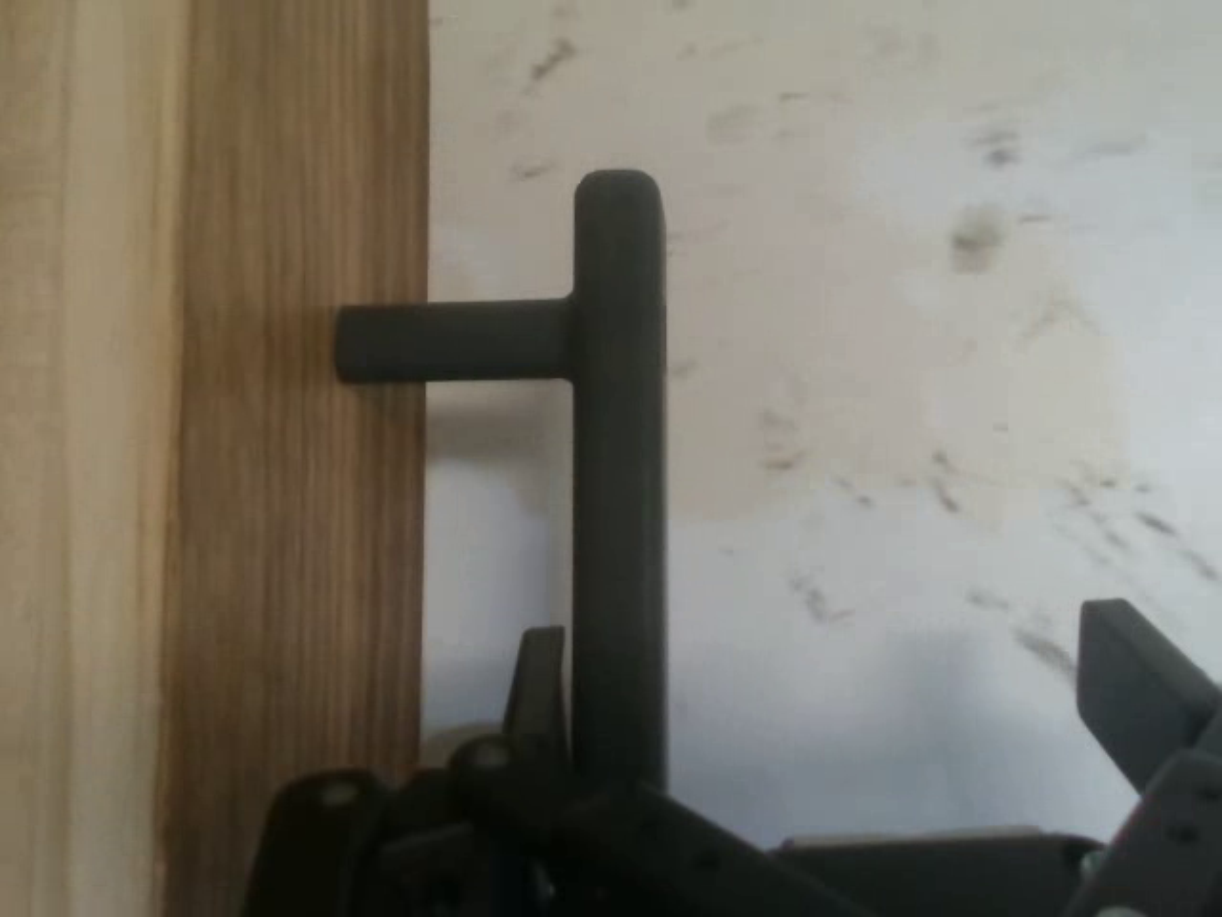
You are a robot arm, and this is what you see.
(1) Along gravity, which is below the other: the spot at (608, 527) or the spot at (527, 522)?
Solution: spot at (527, 522)
